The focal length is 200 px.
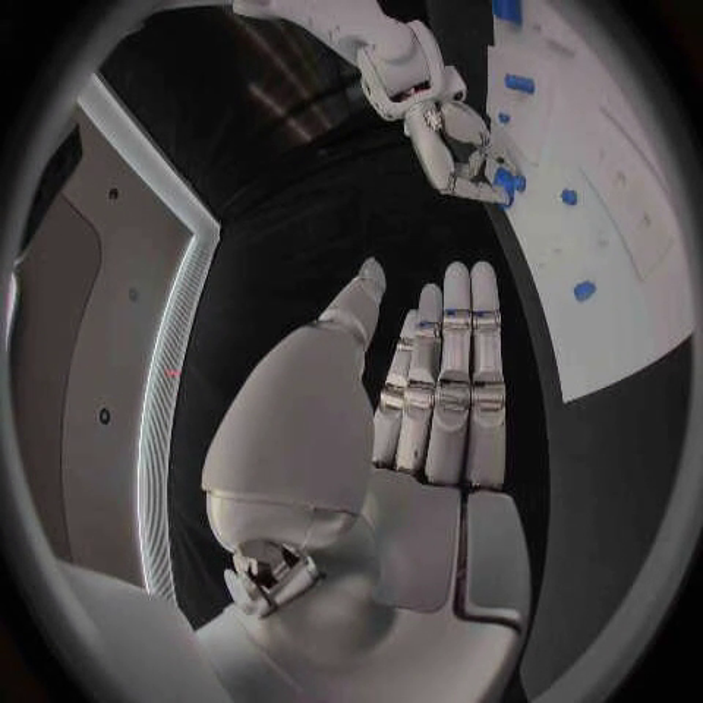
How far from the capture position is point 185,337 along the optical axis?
3.529ft

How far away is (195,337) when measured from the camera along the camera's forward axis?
3.595 feet

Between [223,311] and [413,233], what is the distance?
1125 millimetres

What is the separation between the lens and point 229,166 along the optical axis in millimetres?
1060

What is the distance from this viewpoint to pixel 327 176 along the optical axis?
1147mm

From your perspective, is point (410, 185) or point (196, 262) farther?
point (196, 262)

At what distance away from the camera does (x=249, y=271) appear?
1078 millimetres

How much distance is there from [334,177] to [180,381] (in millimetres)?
1506

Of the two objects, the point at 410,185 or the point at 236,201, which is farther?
the point at 236,201

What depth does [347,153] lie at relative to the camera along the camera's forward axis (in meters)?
1.12

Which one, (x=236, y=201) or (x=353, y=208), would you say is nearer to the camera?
(x=353, y=208)

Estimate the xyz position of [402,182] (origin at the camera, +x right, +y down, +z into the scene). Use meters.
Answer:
(0.272, -0.764, 0.933)

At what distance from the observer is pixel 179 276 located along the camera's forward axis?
1082 mm

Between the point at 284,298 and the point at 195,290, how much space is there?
90.0 centimetres

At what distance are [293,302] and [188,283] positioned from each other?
1.01 metres

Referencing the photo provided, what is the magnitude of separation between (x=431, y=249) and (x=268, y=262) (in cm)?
86.9

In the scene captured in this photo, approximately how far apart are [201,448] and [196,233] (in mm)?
1348

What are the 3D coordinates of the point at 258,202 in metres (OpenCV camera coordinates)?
(-0.787, -0.998, 1.355)

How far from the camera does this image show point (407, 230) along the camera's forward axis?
2.691 ft

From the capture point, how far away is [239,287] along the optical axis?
1.07 m

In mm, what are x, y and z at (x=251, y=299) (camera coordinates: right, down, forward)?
(-565, -237, 997)
